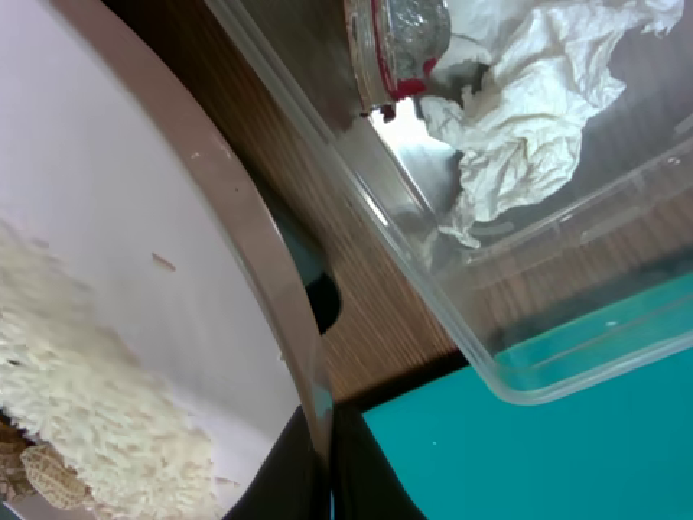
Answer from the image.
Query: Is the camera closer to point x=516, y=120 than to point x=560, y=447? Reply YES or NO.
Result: YES.
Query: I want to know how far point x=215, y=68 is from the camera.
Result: About 0.228 meters.
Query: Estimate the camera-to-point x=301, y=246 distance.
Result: About 0.272 meters.
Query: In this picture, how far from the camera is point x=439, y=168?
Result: About 0.250 meters.
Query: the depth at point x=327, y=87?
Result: About 0.232 meters.
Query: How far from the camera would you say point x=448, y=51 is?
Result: About 0.204 meters.
